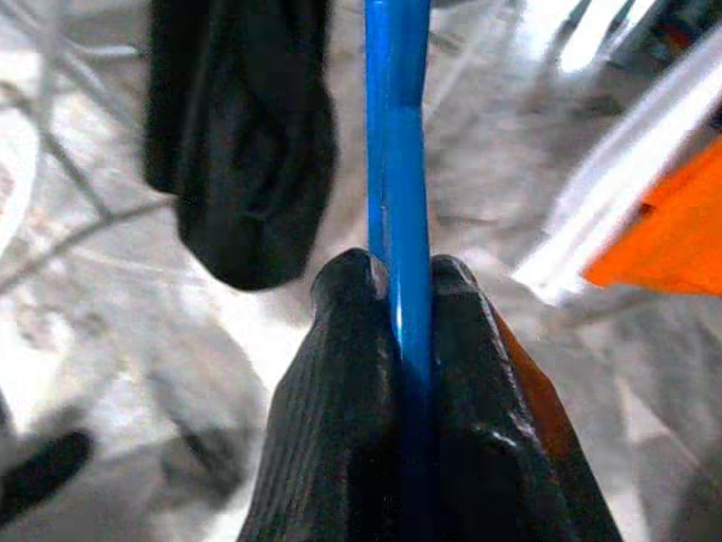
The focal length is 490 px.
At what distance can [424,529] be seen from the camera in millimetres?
61

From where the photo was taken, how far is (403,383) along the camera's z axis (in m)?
0.066

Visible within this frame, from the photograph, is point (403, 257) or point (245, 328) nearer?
point (403, 257)

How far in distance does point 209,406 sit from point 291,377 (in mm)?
809

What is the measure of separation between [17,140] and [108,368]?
1.804 feet

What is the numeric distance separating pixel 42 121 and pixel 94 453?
519 millimetres

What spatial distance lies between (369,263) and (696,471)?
109.7 cm

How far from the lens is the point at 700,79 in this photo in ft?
2.039

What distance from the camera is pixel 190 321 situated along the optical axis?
87.7cm

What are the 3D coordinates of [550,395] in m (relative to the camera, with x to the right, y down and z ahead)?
(0.025, 0.016, 0.064)

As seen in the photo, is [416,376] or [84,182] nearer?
[416,376]

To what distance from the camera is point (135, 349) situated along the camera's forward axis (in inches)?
32.92

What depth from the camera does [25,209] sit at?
2.709 ft

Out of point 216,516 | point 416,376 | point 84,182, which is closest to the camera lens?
point 416,376

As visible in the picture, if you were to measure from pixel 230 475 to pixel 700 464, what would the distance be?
2.807 ft

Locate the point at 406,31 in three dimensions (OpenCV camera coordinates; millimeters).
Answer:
(7, -36, 72)

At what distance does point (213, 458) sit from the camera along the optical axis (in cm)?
77.0

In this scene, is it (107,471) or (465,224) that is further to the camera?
(465,224)

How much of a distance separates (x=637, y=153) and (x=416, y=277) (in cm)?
77.5

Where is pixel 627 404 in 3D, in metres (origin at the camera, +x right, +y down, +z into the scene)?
(0.520, 0.260, 0.947)

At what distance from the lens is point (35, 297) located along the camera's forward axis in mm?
848

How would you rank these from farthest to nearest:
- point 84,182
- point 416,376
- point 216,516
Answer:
point 84,182
point 216,516
point 416,376

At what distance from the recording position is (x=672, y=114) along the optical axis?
65.8 centimetres
